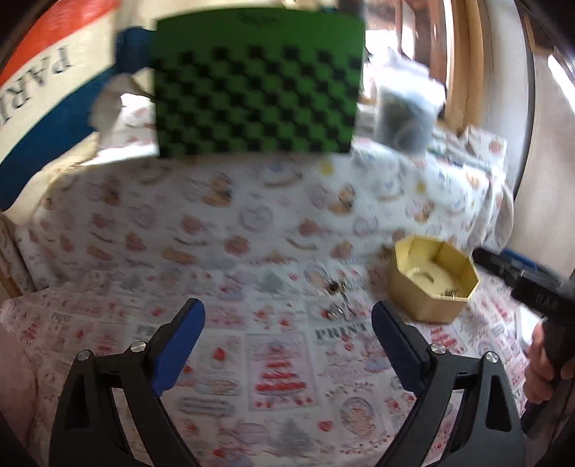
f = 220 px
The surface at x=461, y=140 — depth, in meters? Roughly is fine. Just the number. 0.32
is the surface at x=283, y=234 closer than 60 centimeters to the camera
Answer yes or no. Yes.
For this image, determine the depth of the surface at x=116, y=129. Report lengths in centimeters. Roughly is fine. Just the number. 22
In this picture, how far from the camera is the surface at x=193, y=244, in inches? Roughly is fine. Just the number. 10
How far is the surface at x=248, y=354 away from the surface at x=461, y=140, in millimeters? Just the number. 534
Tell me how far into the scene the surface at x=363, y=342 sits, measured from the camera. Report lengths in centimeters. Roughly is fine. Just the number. 18
